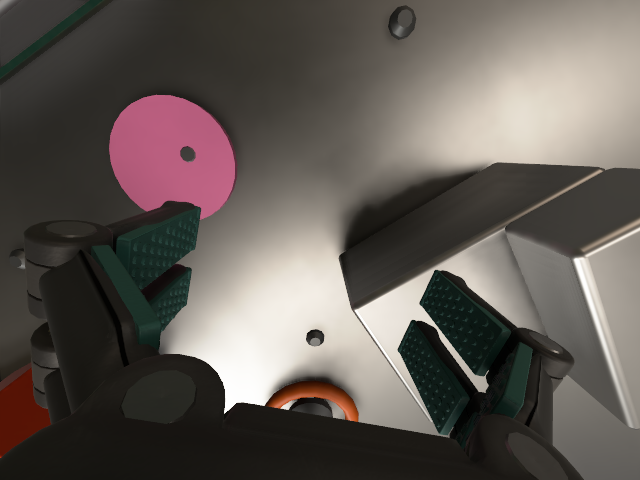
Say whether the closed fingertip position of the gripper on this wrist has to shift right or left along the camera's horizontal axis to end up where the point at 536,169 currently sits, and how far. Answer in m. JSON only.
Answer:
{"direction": "right", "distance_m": 0.167}

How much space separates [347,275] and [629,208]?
16.4 cm

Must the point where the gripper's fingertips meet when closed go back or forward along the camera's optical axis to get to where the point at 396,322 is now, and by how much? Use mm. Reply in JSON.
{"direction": "forward", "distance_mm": 57}

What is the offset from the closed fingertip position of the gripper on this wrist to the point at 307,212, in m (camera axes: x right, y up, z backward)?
(-0.008, 0.050, -0.132)

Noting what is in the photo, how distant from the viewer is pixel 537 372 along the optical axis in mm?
66

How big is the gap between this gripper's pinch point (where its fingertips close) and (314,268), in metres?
0.15

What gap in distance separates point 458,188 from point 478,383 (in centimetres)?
16.6

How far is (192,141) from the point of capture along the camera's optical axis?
0.747 ft

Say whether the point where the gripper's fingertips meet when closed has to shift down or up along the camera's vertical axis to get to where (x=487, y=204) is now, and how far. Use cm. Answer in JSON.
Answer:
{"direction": "up", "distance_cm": 4.9}

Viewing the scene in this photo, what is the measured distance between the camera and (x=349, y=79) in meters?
0.22

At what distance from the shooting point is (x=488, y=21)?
213 millimetres

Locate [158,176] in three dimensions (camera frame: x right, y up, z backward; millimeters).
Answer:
(-148, 58, -236)

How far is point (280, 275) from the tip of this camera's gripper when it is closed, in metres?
0.16

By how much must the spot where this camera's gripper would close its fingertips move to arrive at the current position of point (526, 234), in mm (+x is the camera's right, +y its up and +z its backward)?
(120, 26, -18)

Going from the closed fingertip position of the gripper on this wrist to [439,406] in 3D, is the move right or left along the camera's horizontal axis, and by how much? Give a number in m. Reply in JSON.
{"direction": "right", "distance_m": 0.052}

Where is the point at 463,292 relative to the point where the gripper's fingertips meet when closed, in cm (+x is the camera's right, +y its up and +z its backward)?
(6.4, 0.1, 2.0)

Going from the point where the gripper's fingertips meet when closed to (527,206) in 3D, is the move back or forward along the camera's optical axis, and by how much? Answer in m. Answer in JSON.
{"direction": "forward", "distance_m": 0.037}

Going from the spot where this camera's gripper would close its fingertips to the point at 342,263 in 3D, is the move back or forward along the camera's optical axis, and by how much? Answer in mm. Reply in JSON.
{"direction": "forward", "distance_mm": 121}

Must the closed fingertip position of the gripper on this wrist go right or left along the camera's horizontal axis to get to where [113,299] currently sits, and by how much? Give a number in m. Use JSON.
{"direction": "left", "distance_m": 0.034}

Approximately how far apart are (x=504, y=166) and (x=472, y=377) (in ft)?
0.59
